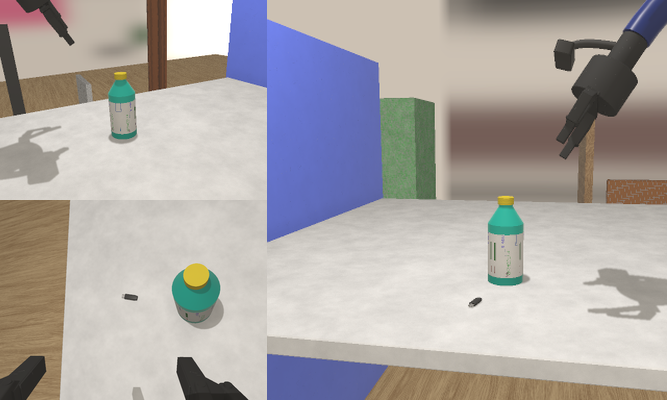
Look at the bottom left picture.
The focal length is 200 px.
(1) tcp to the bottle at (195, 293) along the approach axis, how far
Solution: 121 millimetres
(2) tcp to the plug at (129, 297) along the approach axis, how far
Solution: 281 millimetres
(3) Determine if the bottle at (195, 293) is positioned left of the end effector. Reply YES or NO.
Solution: NO
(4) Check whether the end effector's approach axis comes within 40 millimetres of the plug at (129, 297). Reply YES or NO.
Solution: YES
